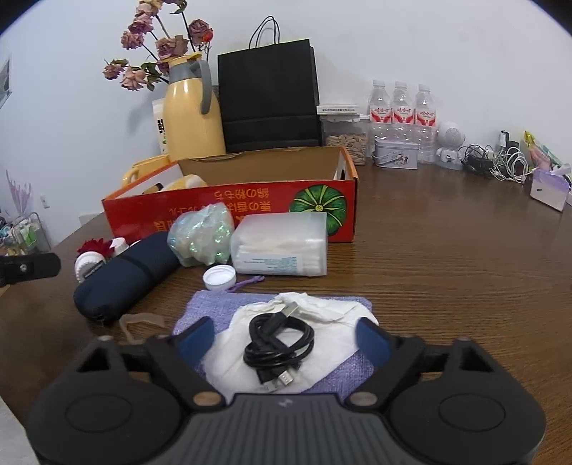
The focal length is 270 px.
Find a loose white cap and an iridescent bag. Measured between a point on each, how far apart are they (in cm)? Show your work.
Loose white cap: pixel (219, 278), depth ≈ 23.0 cm
Iridescent bag: pixel (202, 238), depth ≈ 22.8 cm
Difference in the image plane ≈ 3.9 cm
Depth difference = 23.0 - 22.8 = 0.2 cm
Total distance = √(difference in the image plane² + depth difference²) = √(3.9² + 0.2²) = 3.9 cm
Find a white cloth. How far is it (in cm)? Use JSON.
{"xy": [322, 311], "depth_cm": 17.1}
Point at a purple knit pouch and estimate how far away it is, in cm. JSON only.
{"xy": [215, 304], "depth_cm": 20.4}
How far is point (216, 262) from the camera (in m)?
0.252
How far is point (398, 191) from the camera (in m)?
0.427
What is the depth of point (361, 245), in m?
0.278
